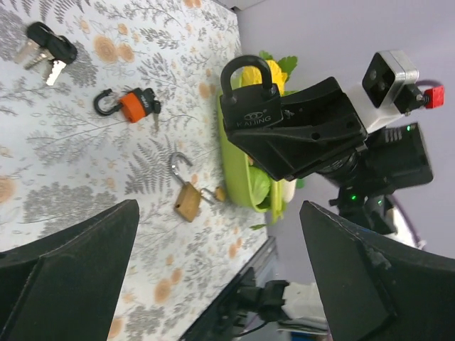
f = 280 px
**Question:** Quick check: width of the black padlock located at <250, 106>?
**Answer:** 4.9 centimetres.

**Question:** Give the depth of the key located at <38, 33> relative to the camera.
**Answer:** 32.9 centimetres.

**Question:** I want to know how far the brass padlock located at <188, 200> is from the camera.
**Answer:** 54.8 centimetres.

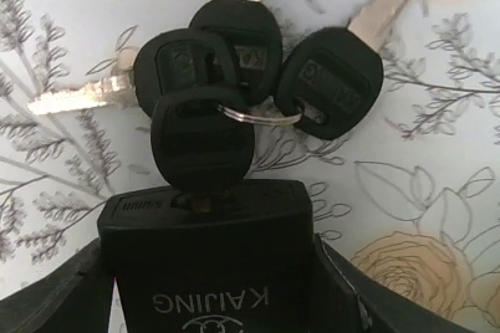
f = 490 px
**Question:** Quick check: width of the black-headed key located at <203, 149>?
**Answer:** 2.6 centimetres.

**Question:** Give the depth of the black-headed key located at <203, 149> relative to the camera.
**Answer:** 12.4 centimetres.

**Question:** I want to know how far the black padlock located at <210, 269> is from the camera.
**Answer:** 12.6 centimetres.

